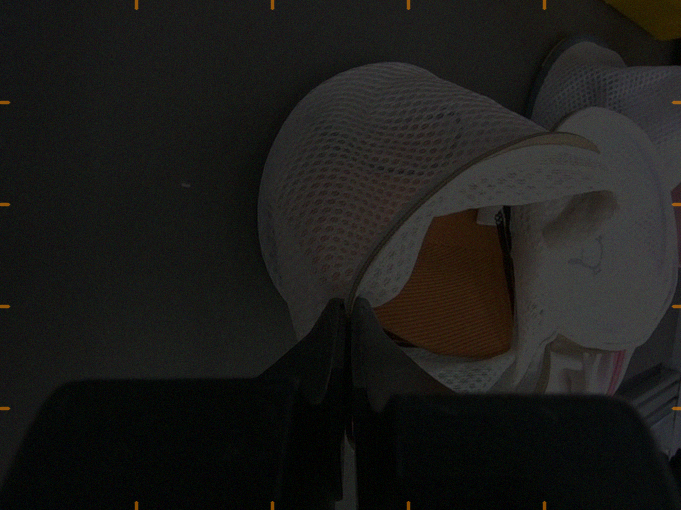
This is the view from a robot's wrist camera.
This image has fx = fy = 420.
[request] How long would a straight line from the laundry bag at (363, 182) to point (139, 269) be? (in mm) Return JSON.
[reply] {"value_mm": 108}
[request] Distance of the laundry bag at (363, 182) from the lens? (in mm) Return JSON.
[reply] {"value_mm": 161}
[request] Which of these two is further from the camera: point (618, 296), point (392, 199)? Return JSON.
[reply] {"value": "point (618, 296)"}
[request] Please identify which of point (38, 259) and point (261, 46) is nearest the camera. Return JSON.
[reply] {"value": "point (38, 259)"}
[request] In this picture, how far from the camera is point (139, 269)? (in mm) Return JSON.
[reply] {"value_mm": 186}
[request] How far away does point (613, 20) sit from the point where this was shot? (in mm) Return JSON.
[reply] {"value_mm": 406}
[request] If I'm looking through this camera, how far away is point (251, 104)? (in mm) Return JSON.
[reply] {"value_mm": 206}
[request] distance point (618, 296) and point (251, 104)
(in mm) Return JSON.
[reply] {"value_mm": 259}
